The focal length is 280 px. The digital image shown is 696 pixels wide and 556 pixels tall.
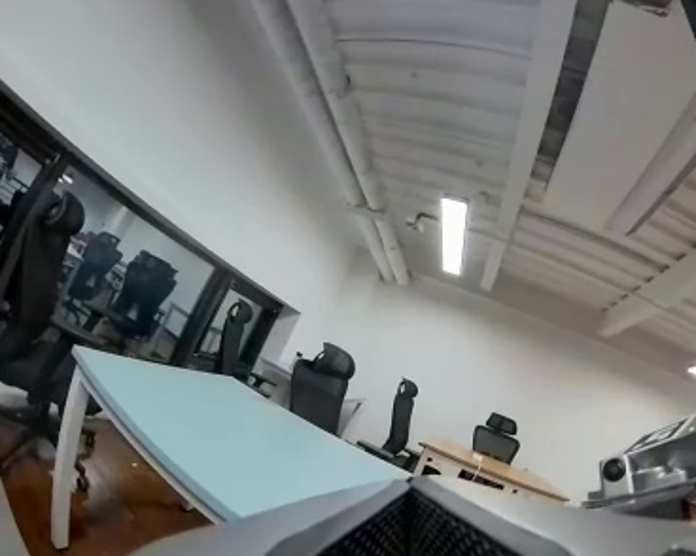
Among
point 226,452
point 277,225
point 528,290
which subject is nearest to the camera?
point 226,452

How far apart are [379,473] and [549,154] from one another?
2.21m

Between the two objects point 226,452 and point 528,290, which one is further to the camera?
point 528,290

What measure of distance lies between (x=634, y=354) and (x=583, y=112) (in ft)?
10.41

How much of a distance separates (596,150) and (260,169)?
7.504 ft

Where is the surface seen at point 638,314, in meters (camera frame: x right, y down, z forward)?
(2.772, 0.235, 1.877)

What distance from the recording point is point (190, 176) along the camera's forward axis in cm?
180.7

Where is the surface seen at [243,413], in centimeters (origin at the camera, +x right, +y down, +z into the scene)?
(-37.2, 44.2, 89.0)

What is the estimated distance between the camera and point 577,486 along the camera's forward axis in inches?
76.98

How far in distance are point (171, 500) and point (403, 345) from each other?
9.286ft

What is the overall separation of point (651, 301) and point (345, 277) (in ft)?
11.78

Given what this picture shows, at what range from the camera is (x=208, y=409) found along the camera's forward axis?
0.79 metres

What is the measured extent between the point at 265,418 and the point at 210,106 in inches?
74.78

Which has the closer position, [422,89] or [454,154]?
[422,89]

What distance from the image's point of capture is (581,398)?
7.814 ft

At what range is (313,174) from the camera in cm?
281.6

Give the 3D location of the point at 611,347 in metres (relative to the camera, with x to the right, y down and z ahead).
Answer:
(3.172, 0.726, 2.474)

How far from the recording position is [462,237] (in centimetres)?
217.4

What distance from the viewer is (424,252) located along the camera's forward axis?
12.594 ft

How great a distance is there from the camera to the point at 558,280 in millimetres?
2755

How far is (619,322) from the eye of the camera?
2200 mm

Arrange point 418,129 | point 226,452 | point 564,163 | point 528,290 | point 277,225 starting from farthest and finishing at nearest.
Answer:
point 528,290 > point 277,225 > point 418,129 > point 564,163 > point 226,452

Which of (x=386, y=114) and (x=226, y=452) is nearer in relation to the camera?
(x=226, y=452)
